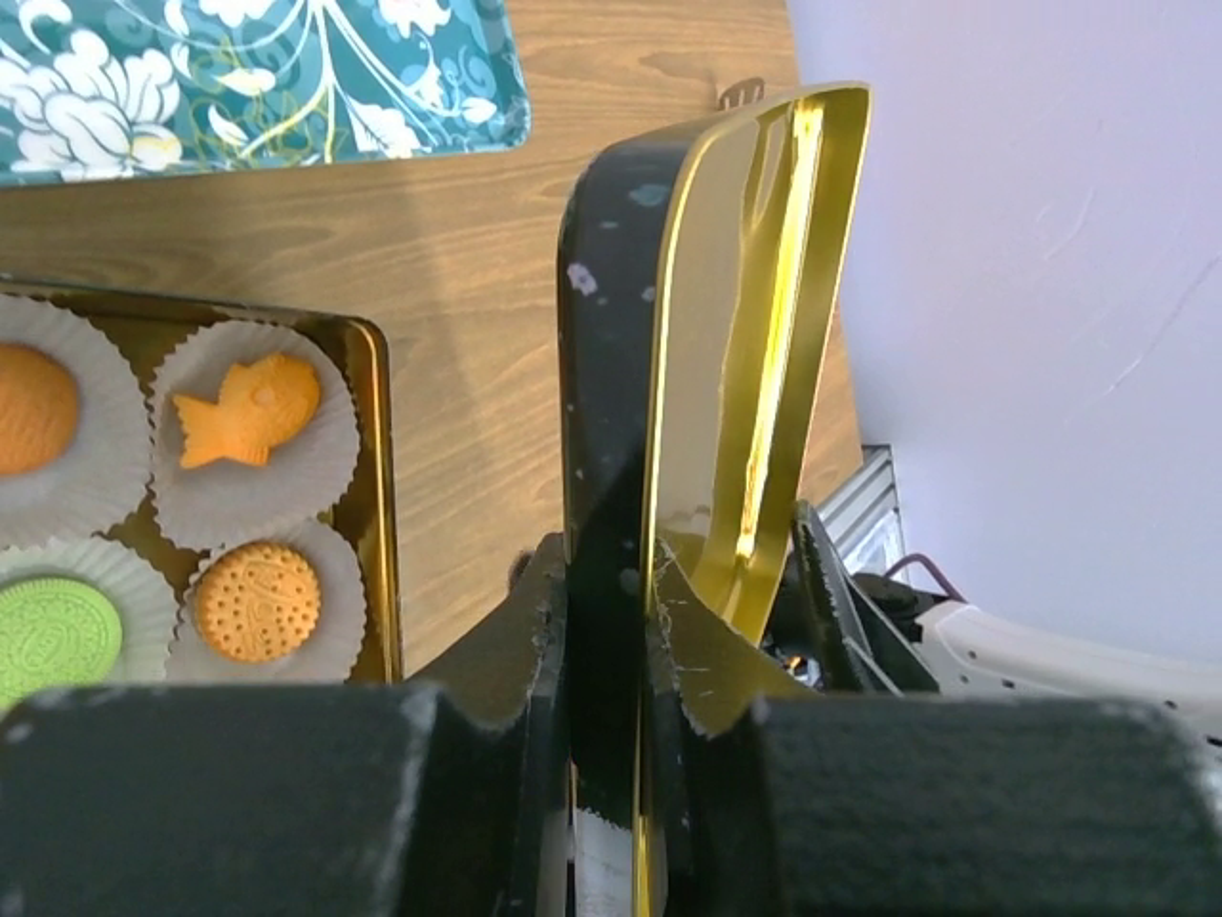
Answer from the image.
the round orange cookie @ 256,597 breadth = 48 mm
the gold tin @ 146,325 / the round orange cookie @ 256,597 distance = 111 mm
